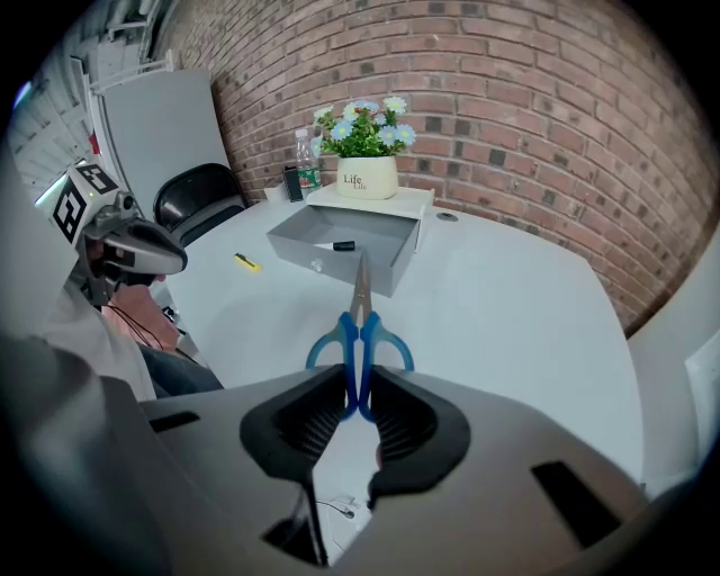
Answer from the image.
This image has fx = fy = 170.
From the viewpoint of this shot, is the grey rectangular box seen at [349, 249] under 370 millimeters away? (Y/N)
Y.
From the viewpoint of this shot, is the spot at [311, 336] under 86 millimeters away? (Y/N)
N.
From the viewpoint of this shot, is the white tabletop seen at [507, 304] under 120 millimeters away? (Y/N)
N.
From the viewpoint of this shot, is the spot at [377, 282] under 100 millimeters away? (Y/N)
N.
From the viewpoint of this shot, is the spot at [422, 178] under 950 millimeters away? (Y/N)
Y.
From the viewpoint of this shot, is the spot at [309, 396] under 30 millimeters away? (Y/N)
N.
